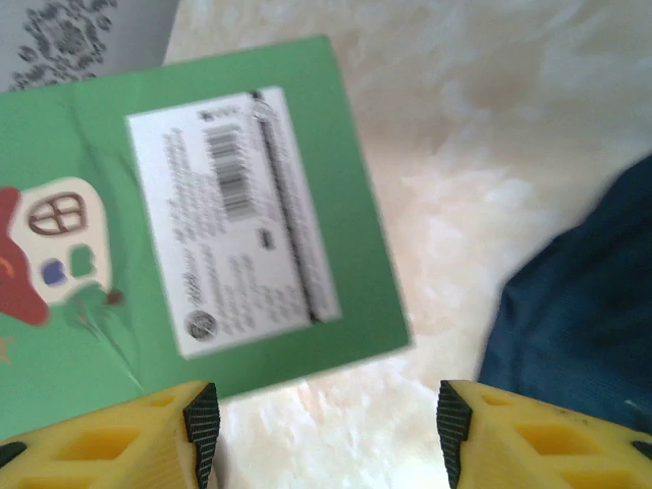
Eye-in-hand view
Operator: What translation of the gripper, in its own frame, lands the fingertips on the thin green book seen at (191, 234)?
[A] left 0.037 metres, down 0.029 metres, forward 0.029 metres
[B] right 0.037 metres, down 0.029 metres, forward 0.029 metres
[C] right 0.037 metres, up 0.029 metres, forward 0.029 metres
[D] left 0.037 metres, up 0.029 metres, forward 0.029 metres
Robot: D
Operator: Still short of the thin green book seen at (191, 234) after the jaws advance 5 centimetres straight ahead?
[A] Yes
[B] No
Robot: B
